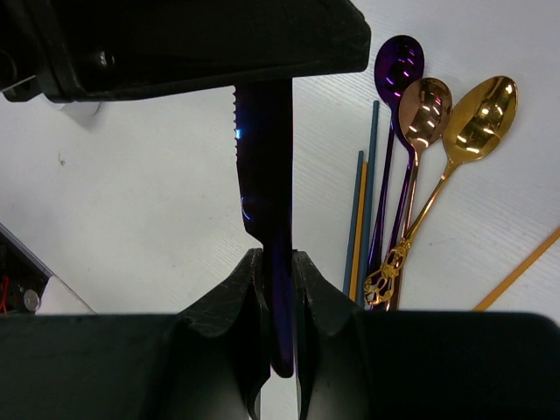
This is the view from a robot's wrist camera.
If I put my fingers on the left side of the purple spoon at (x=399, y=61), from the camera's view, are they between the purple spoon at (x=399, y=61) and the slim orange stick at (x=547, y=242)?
No
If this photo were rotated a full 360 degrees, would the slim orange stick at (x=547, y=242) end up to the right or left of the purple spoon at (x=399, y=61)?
Right
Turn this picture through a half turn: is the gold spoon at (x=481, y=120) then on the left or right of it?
Left
